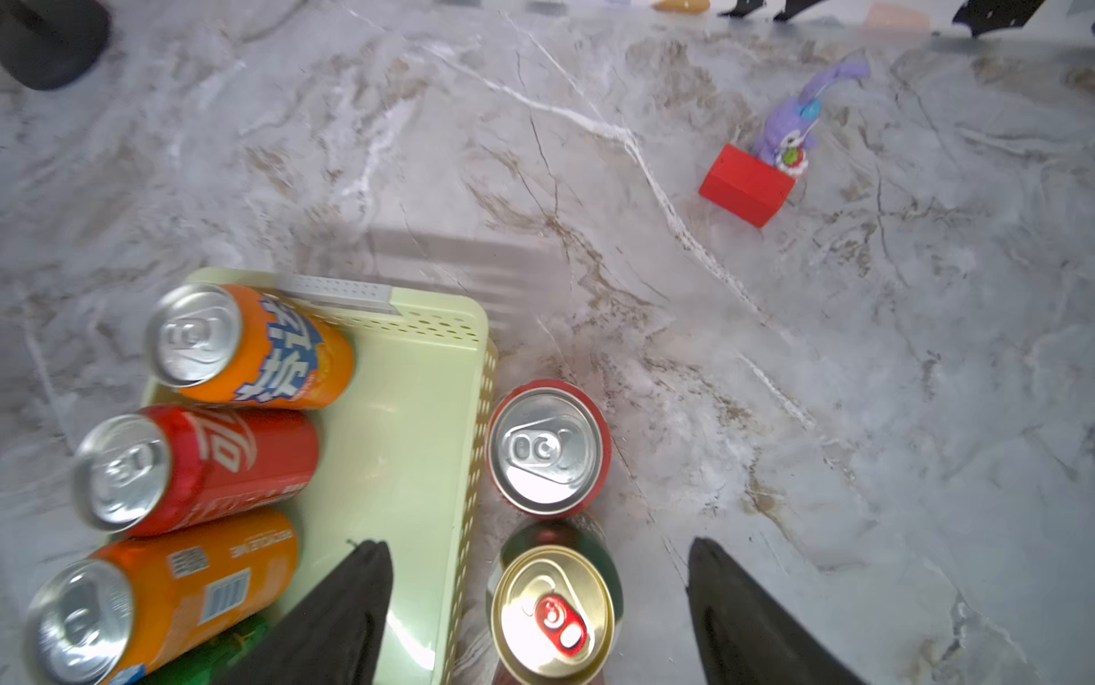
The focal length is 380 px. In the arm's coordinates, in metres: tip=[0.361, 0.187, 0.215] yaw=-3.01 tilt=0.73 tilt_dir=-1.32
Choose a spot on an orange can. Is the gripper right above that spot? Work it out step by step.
Orange can: pixel (234, 346)
Where the gripper would land: (560, 509)
Offset right in the image ≈ -0.174 m
Offset up in the image ≈ 0.072 m
Image right, in the arm's axes = (cos(yaw), sin(yaw)) = (cos(-3.01), sin(-3.01)) = (-0.991, -0.131)
Image up, in the arm's axes = (-sin(yaw), cos(yaw)) = (0.131, -0.991)
Move = offset right · image right + offset up · image up = -0.174 · (-0.991, -0.131) + 0.072 · (0.131, -0.991) = (0.182, -0.049) m
Goal = tip + move = (0.361, 0.187) + (0.182, -0.049) = (0.543, 0.138) m
Distance to move = √(0.182² + (-0.049)²) = 0.188 m
Lined up (within 0.02 m)? 0.188 ≥ 0.02, so no
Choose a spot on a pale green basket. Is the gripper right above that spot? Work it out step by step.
Pale green basket: pixel (393, 483)
Where the gripper would land: (560, 509)
Offset right in the image ≈ -0.135 m
Offset up in the image ≈ 0.000 m
Image right, in the arm's axes = (cos(yaw), sin(yaw)) = (cos(-3.01), sin(-3.01)) = (-0.991, -0.131)
Image up, in the arm's axes = (-sin(yaw), cos(yaw)) = (0.131, -0.991)
Move = offset right · image right + offset up · image up = -0.135 · (-0.991, -0.131) + 0.000 · (0.131, -0.991) = (0.134, 0.018) m
Goal = tip + move = (0.361, 0.187) + (0.134, 0.018) = (0.495, 0.205) m
Distance to move = √(0.134² + 0.018²) = 0.135 m
Lined up (within 0.02 m)? 0.135 ≥ 0.02, so no
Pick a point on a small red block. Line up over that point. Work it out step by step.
Small red block: pixel (747, 186)
Where the gripper would land: (560, 509)
Offset right in the image ≈ 0.138 m
Offset up in the image ≈ 0.205 m
Image right, in the arm's axes = (cos(yaw), sin(yaw)) = (cos(-3.01), sin(-3.01)) = (-0.991, -0.131)
Image up, in the arm's axes = (-sin(yaw), cos(yaw)) = (0.131, -0.991)
Move = offset right · image right + offset up · image up = 0.138 · (-0.991, -0.131) + 0.205 · (0.131, -0.991) = (-0.110, -0.221) m
Goal = tip + move = (0.361, 0.187) + (-0.110, -0.221) = (0.251, -0.034) m
Distance to move = √((-0.110)² + (-0.221)²) = 0.247 m
Lined up to begin with (within 0.02 m)? 0.247 ≥ 0.02, so no
